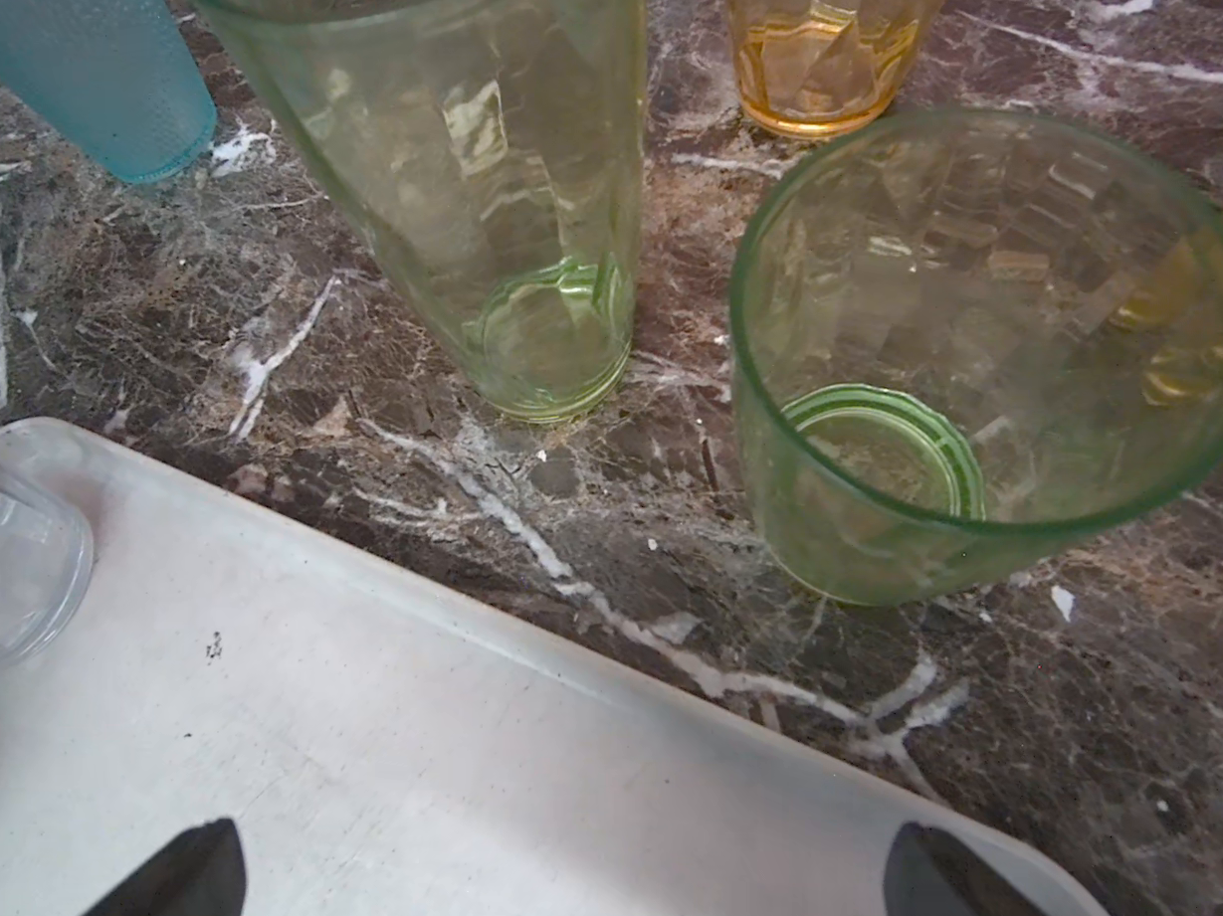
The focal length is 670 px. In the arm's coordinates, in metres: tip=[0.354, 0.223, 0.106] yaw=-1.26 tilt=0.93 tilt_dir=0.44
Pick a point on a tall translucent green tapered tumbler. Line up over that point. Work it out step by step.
Tall translucent green tapered tumbler: at (423, 3)
Where the gripper would land: (620, 850)
Gap right in the picture ≈ -0.011 m
Gap up in the picture ≈ 0.106 m
Picture right, in the arm's axes = (cos(yaw), sin(yaw)) = (cos(-1.26), sin(-1.26)) = (0.306, -0.952)
Picture up, in the arm's axes = (-sin(yaw), cos(yaw)) = (0.952, 0.306)
Move = gap right × picture right + gap up × picture up = -0.011 × (0.306, -0.952) + 0.106 × (0.952, 0.306) = (0.098, 0.043) m
Target = tip + move = (0.354, 0.223) + (0.098, 0.043) = (0.452, 0.266) m
Length of the move = √(0.098² + 0.043²) = 0.107 m
Lined up before the move (within 0.02 m)? 0.107 ≥ 0.02, so no
